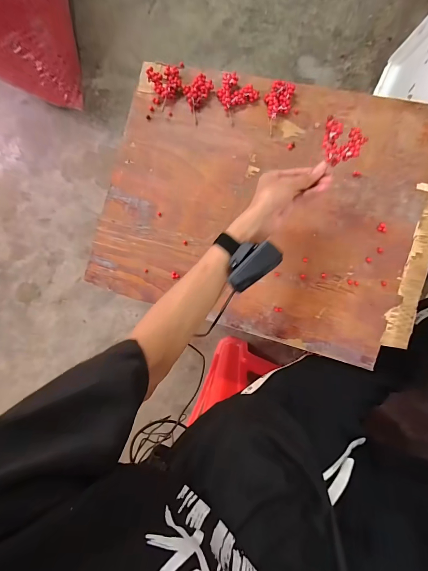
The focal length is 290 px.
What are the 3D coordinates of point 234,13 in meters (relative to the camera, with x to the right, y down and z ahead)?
(0.076, -0.985, 1.048)

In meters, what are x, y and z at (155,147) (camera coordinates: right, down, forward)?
(-0.112, -0.265, 0.557)

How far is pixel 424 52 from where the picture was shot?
2.608 ft

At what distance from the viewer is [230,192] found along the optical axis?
1.745 ft

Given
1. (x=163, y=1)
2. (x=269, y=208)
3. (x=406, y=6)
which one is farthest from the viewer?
(x=163, y=1)

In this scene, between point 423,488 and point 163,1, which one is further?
point 163,1

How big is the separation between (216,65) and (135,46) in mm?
326

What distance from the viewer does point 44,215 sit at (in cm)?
110.6

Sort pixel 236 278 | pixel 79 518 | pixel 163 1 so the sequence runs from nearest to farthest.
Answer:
pixel 79 518 < pixel 236 278 < pixel 163 1

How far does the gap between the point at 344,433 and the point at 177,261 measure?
0.41m

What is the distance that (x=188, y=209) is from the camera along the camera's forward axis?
541 millimetres

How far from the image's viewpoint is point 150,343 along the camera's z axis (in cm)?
33.4

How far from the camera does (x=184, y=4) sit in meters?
1.07

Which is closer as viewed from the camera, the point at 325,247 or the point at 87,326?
the point at 325,247

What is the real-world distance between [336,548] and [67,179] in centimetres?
128.7

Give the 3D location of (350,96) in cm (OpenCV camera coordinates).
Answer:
(23.9, -33.0, 50.7)

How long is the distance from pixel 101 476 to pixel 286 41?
4.332ft

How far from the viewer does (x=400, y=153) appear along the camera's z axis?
1.610 ft

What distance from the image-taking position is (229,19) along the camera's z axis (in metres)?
1.05

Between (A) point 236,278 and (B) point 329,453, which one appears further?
(B) point 329,453

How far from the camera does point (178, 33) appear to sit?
1.08 meters

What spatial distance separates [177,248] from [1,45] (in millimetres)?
1012

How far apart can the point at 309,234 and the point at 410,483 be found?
416 millimetres
